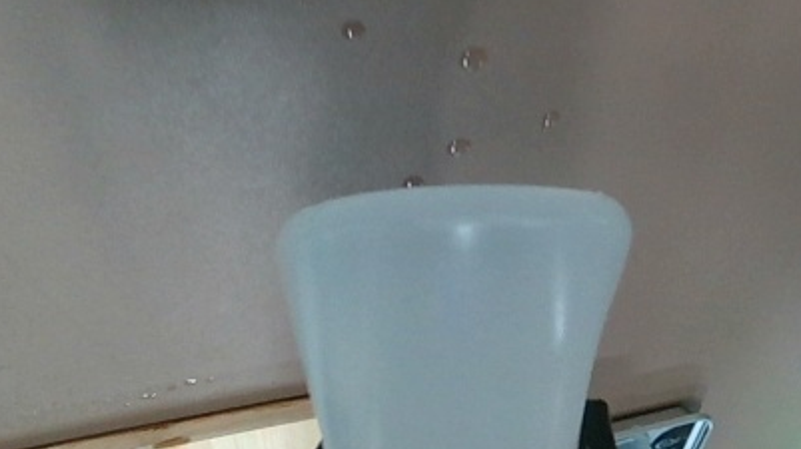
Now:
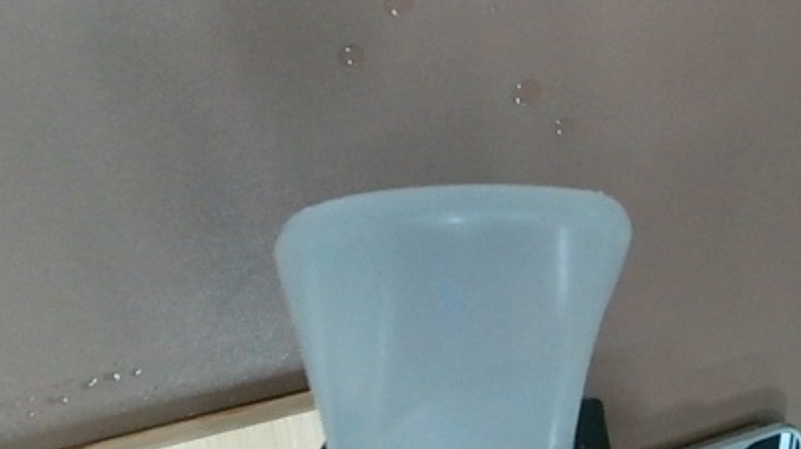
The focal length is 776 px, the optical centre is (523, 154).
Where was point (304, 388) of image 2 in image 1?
hidden
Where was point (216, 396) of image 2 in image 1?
[269, 394]
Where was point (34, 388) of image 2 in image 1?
[132, 391]
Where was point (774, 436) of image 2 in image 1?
[691, 423]
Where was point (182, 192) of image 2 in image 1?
[262, 272]
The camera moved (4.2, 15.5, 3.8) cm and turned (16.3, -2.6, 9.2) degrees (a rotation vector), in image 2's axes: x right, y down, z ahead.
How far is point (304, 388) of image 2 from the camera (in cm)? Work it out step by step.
Match in image 1: hidden, so can't triangulate
Estimated depth ~ 33.8 cm
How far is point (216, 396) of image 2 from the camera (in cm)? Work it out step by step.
Match in image 1: (269, 394)
Lens distortion: small
Without the rotation = (269, 394) rotated by (-16.3, 2.6, -9.2) degrees = (339, 704)
Shift in y = 704 - 396 = 308 px
Pixels from centre = 704 - 154 = 550 px
Depth = (focal length * move down - pixels from centre * move ahead) / shift = (776 * 15.5 - 550 * 3.8) / 308 = (12028 - 2090) / 308 = 9938 / 308 = 32.3 cm
